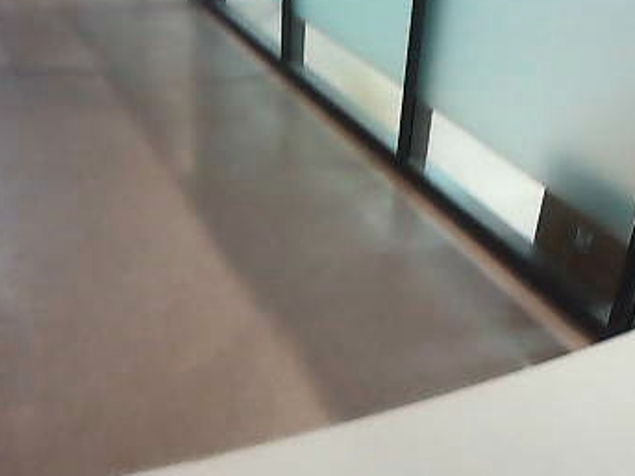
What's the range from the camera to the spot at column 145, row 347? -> 1.898 meters.
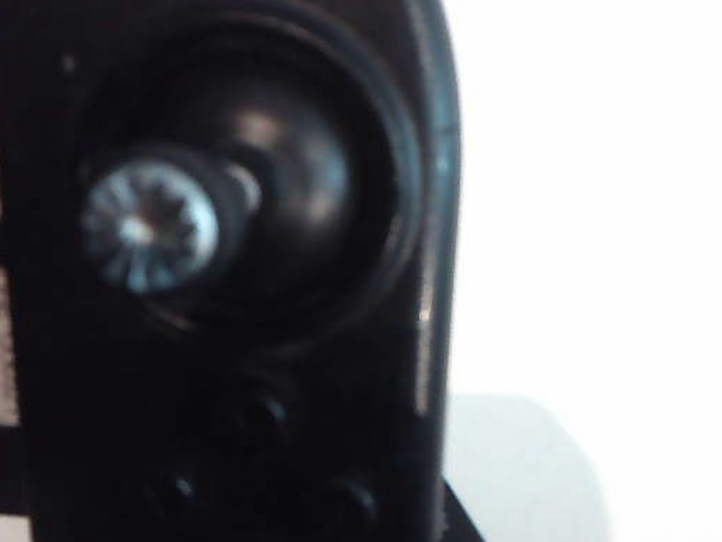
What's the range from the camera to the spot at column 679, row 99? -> 0.090 meters.
